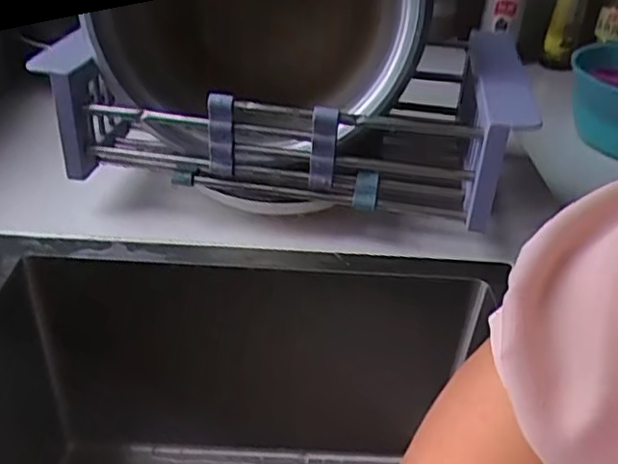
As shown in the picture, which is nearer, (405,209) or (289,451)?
(405,209)

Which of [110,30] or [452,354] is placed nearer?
[110,30]

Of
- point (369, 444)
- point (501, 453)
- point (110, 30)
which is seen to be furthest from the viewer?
point (369, 444)

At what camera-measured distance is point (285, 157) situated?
0.463m

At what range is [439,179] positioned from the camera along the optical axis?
0.479m

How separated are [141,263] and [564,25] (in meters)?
0.534

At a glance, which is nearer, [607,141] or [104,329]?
[104,329]

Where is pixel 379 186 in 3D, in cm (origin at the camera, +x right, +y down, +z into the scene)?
(5.4, -3.5, 48.6)

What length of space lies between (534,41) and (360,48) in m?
0.214

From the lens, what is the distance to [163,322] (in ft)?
1.660

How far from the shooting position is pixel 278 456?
56.3 centimetres

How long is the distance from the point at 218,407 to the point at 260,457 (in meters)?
0.060

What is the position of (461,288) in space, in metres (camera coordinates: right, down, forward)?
(0.115, 0.042, 0.479)

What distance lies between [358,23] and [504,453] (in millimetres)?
438

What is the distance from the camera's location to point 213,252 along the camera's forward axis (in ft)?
1.569

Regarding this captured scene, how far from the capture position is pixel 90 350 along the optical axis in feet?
1.684

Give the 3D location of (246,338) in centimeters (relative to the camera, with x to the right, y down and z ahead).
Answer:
(-5.0, 8.6, 51.6)

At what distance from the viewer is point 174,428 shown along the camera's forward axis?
0.555m

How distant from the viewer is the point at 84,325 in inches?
19.71

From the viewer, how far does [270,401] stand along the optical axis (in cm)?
54.9

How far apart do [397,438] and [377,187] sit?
0.769ft

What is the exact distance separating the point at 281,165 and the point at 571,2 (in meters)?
0.420

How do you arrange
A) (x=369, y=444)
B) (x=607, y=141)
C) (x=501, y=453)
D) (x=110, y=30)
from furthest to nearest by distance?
(x=607, y=141) → (x=369, y=444) → (x=110, y=30) → (x=501, y=453)
